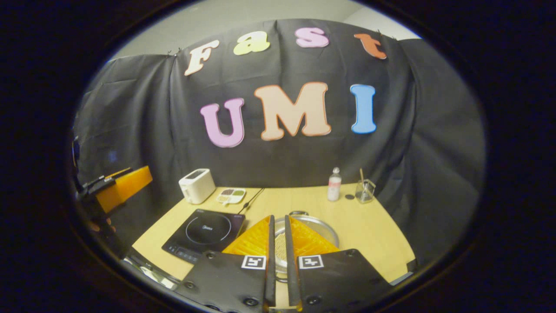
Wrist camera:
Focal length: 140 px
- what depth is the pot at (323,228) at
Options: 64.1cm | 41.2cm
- 41.2cm
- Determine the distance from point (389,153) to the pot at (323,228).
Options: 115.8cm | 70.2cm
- 70.2cm
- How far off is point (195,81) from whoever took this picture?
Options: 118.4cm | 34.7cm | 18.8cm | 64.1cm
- 64.1cm
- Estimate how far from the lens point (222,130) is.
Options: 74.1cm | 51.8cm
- 74.1cm
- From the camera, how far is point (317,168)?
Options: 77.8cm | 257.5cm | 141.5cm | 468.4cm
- 77.8cm
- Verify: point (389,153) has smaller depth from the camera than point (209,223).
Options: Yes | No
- No
